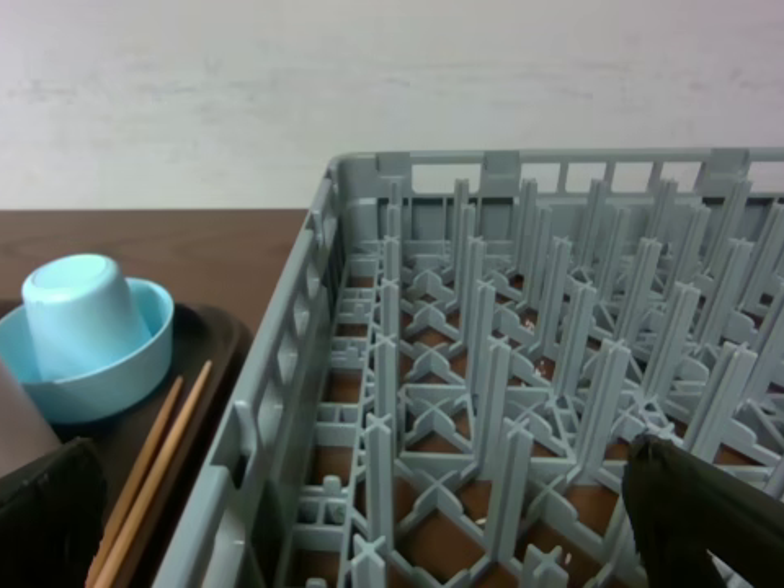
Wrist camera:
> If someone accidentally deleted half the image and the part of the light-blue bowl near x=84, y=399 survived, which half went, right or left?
right
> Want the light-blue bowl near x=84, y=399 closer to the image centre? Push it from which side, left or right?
left
